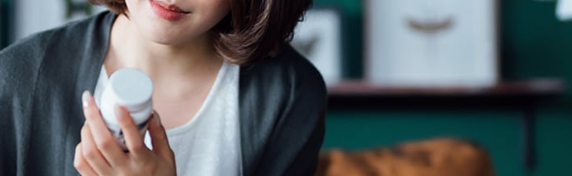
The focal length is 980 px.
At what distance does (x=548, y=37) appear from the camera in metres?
2.72

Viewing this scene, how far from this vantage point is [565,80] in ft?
8.95

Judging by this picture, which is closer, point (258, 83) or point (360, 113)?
point (258, 83)

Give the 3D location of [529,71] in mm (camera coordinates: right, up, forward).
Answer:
(662, 44, 2716)

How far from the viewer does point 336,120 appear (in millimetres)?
2677

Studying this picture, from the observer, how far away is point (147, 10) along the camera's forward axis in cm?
102

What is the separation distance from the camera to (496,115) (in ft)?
8.93

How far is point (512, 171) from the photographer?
2742 mm

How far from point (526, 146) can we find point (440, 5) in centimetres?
46

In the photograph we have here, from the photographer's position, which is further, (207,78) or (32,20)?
(32,20)

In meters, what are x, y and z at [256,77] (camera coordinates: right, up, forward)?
(-0.04, 0.01, 1.25)

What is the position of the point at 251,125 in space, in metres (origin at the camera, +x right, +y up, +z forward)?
(-0.04, -0.05, 1.22)

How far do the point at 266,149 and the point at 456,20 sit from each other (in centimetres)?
151

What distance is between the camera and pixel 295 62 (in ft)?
4.17

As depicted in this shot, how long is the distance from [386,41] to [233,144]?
144 centimetres

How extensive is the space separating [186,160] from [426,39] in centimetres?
150

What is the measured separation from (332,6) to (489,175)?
0.73m

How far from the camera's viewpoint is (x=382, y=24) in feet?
8.59

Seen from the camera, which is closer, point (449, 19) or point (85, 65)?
point (85, 65)

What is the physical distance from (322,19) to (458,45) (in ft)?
1.20

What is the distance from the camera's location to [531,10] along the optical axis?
2.72 m
